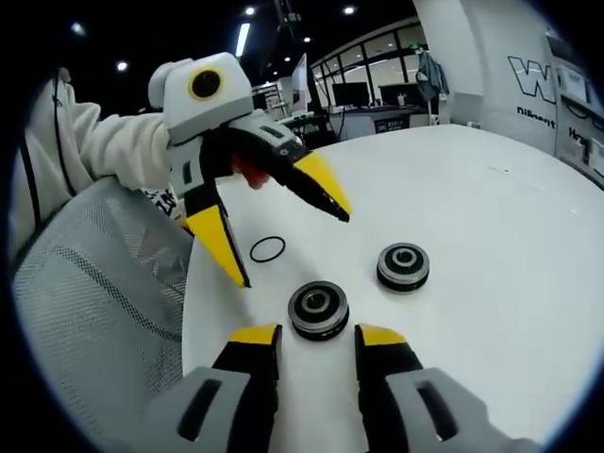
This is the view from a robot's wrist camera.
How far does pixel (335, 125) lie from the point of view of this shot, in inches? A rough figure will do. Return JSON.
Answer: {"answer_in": 89}
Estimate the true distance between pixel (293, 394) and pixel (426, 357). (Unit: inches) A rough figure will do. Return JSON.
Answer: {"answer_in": 3}
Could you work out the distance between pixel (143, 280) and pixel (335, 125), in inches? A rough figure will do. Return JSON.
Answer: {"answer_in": 101}
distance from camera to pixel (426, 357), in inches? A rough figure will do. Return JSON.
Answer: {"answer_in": 4}
